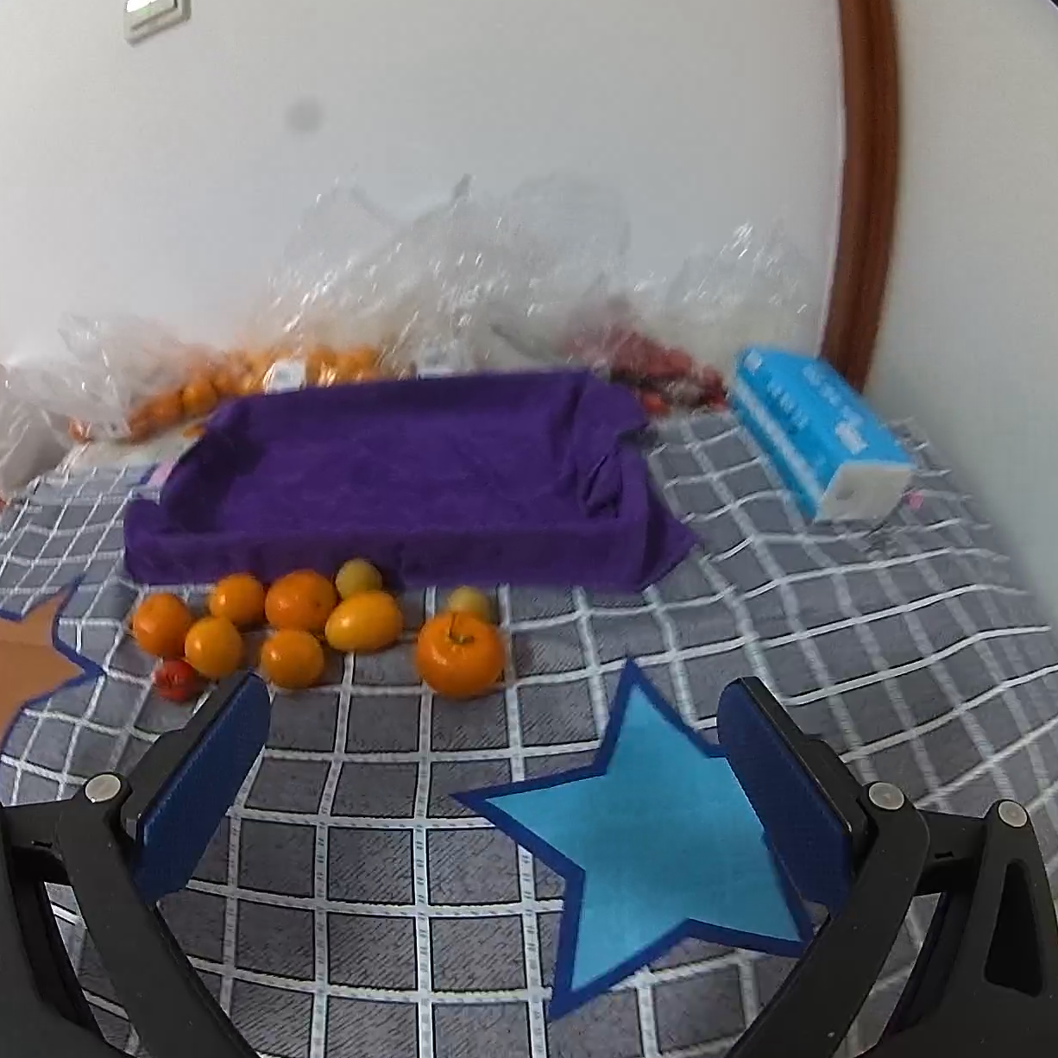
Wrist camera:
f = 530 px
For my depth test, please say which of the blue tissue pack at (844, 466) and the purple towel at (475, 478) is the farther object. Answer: The purple towel is farther.
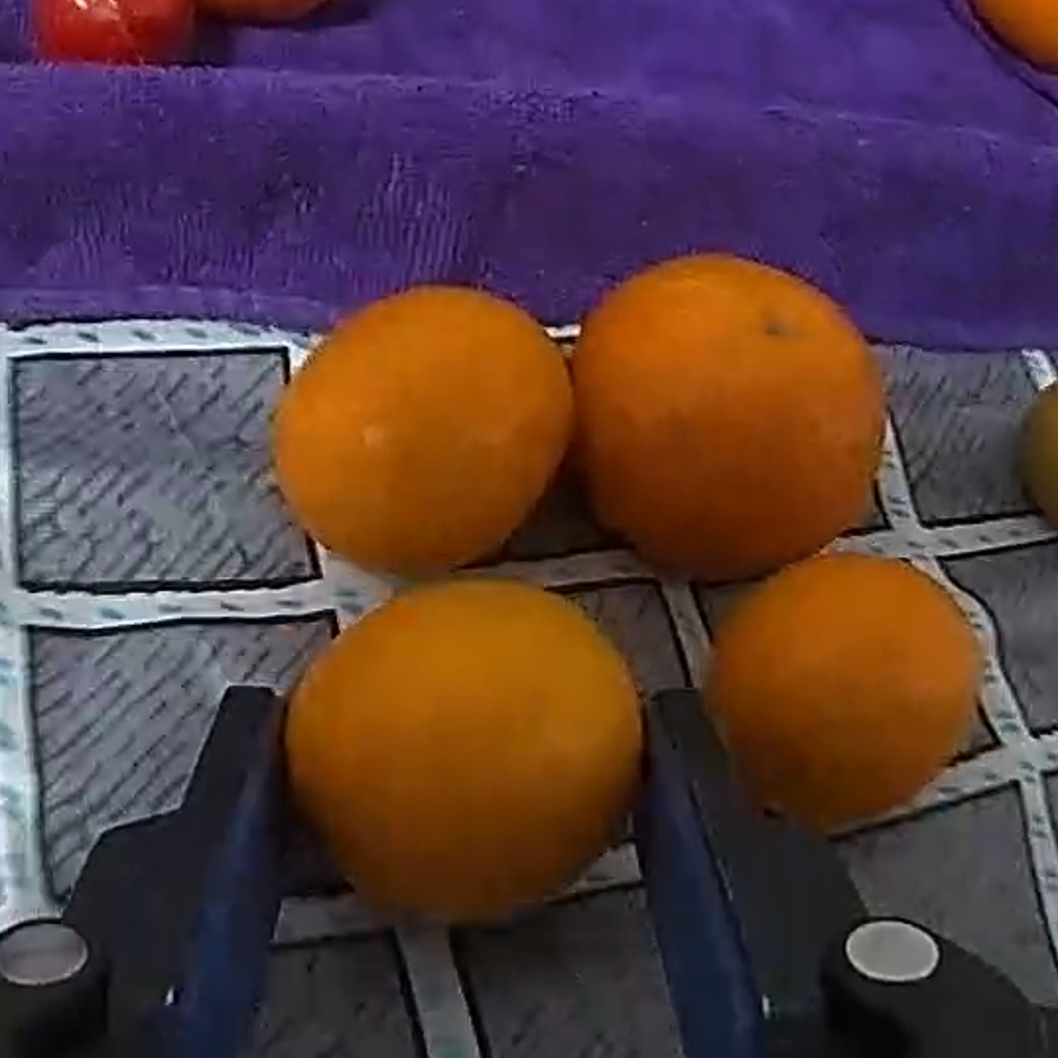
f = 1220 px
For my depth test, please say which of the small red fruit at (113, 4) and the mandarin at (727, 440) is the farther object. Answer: The small red fruit is farther.
